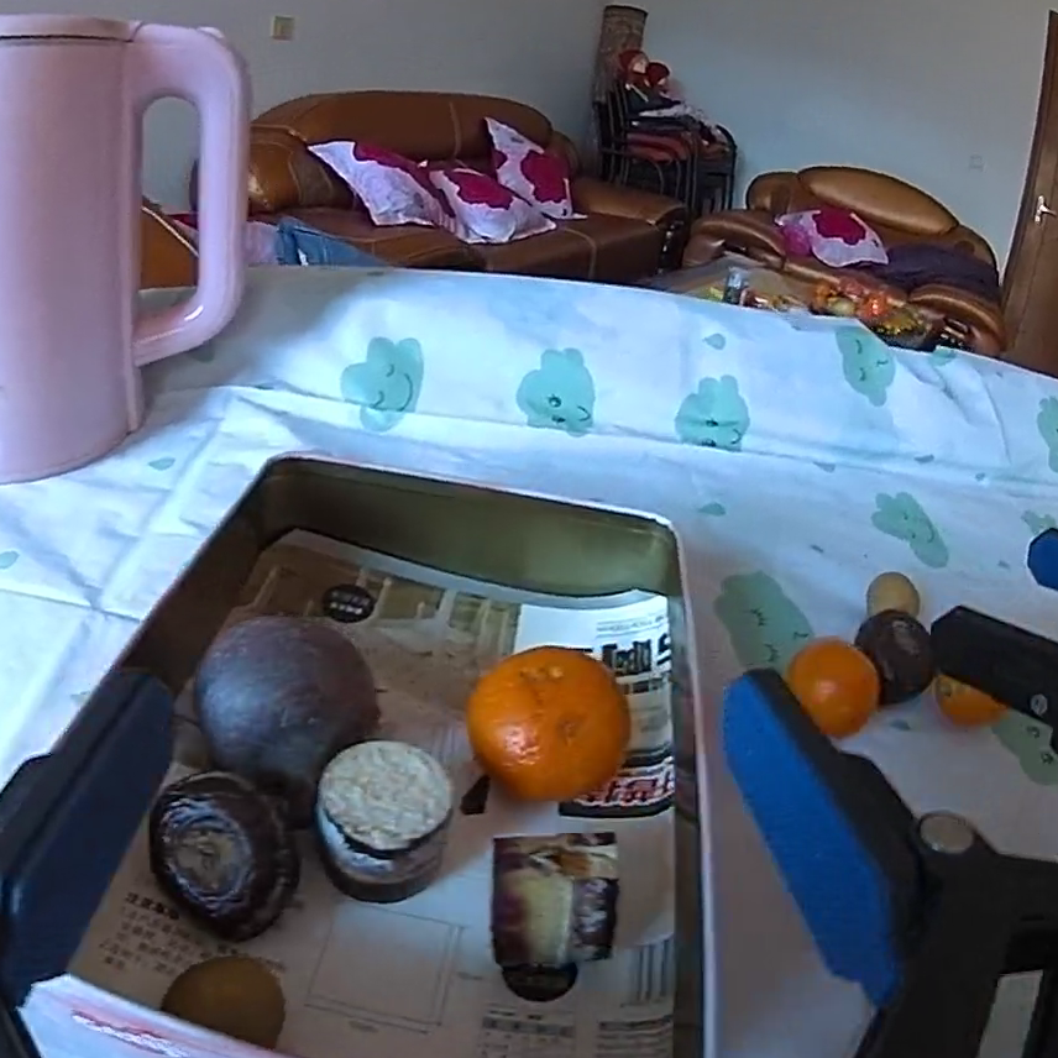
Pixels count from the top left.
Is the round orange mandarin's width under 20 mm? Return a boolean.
False
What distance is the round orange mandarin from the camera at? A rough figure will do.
188 mm
